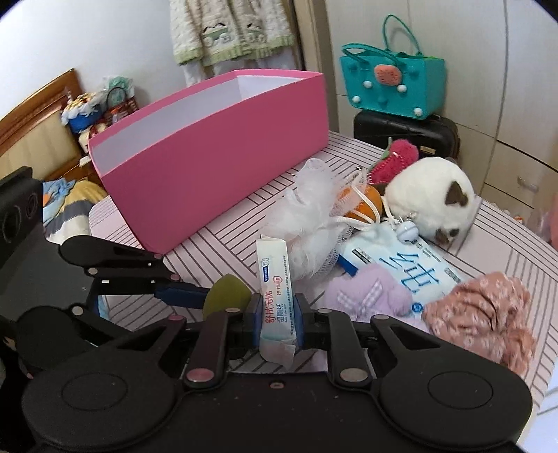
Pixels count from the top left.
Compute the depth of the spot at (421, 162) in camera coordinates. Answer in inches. 7.6
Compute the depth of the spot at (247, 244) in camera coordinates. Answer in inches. 9.8
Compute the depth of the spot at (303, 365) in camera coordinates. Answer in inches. 6.4
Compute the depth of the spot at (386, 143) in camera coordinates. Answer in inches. 29.8
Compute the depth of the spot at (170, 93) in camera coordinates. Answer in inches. 54.9
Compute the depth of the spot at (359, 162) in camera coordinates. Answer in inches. 12.5
